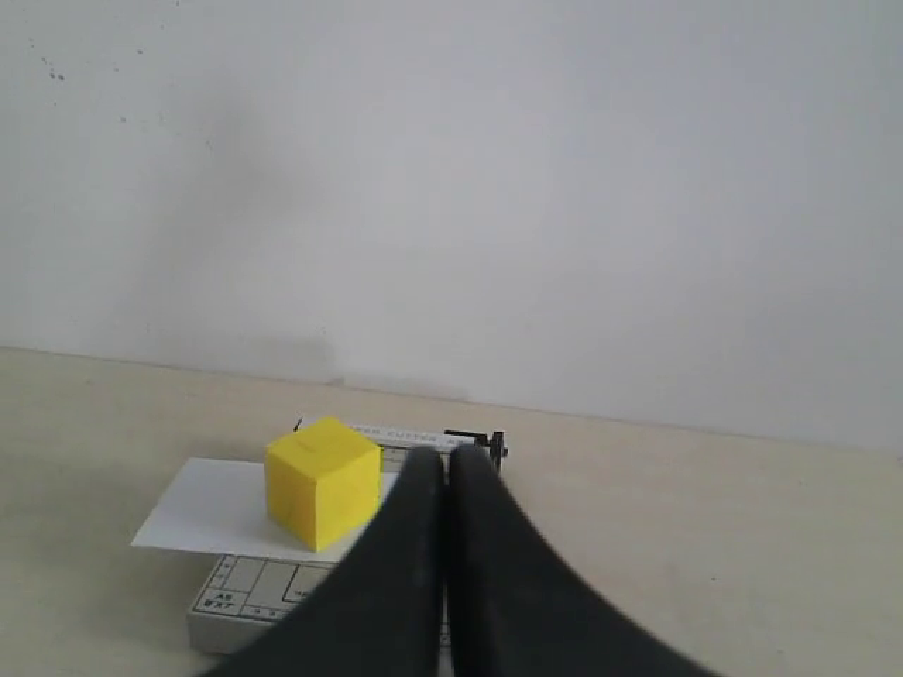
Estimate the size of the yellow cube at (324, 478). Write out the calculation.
True size ≈ 9.7 cm
Opposite edges: (270, 513), (378, 445)
Size in the image = √((378 - 270)² + (513 - 445)²) = 128 px
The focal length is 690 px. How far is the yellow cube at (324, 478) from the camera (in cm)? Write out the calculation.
Distance from the camera = focal length · true size / size in the image = 690 · 9.7 / 128 = 52.3 cm
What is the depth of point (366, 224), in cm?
71.4
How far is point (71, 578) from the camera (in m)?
0.51
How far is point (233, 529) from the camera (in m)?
0.52
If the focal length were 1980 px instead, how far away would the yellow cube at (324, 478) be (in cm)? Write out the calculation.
Distance from the camera = focal length · true size / size in the image = 1980 · 9.7 / 128 = 150.0 cm
